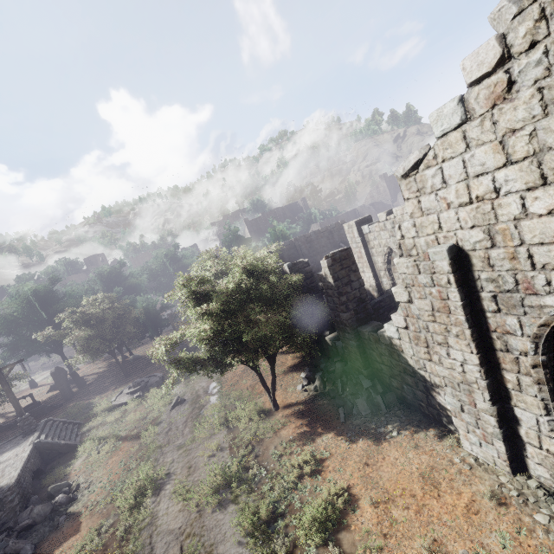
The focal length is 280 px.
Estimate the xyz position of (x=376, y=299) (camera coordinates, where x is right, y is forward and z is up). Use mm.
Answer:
(5842, 16328, -1301)

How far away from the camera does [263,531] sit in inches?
309

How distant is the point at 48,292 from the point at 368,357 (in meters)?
40.2

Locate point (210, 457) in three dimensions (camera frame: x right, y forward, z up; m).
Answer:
(-2.81, 11.75, -7.66)

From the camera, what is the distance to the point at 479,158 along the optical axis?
16.2ft

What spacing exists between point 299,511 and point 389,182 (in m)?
66.0

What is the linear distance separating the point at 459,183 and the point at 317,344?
1220cm

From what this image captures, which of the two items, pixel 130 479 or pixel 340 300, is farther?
pixel 130 479

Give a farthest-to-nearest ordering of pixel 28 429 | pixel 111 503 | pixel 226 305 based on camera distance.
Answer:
pixel 28 429 > pixel 111 503 > pixel 226 305

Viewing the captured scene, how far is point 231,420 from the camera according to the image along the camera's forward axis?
44.2 ft

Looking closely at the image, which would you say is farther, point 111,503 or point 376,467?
point 111,503

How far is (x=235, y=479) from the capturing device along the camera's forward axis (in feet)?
32.9

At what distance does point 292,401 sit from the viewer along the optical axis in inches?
534

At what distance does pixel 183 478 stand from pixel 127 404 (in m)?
12.8

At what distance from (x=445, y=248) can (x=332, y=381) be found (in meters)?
9.31

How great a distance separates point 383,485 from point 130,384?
77.1 ft

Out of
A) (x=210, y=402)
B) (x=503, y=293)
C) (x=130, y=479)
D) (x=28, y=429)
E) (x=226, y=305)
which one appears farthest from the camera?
(x=28, y=429)

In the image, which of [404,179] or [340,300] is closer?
[404,179]

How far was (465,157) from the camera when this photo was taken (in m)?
5.16

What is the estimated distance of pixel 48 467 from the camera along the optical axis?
53.4 feet

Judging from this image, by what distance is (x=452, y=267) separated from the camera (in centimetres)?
600

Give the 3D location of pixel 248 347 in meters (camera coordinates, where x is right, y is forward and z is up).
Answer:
(-1.15, 11.03, -2.81)

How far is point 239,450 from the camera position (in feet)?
38.0
